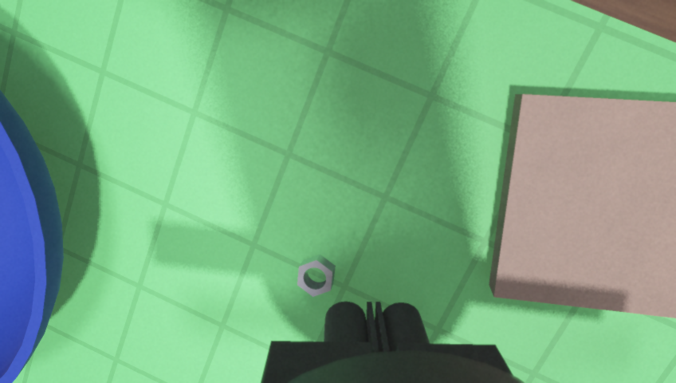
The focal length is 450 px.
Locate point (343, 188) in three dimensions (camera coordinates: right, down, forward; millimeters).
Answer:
(2, -1, 123)

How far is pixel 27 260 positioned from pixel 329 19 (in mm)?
118

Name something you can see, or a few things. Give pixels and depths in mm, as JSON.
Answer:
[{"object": "tile", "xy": [589, 205], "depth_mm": 106}, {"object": "nut", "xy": [313, 285], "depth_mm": 127}]

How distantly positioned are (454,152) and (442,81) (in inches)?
0.72

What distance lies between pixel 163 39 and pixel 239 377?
104 millimetres

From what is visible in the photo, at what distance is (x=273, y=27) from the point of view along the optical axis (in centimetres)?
11.7

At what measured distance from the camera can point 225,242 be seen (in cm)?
13.2

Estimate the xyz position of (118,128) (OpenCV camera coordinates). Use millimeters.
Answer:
(-64, -18, 130)

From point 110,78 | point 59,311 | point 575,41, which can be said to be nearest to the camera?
point 575,41

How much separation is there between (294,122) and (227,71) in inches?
0.90

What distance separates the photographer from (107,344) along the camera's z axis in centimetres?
14.7

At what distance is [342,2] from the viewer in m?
0.11

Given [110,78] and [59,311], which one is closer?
[110,78]

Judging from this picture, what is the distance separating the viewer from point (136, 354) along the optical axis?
146 mm

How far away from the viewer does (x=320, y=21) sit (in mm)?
114

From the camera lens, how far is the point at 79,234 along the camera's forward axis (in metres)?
0.14

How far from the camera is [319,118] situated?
120mm
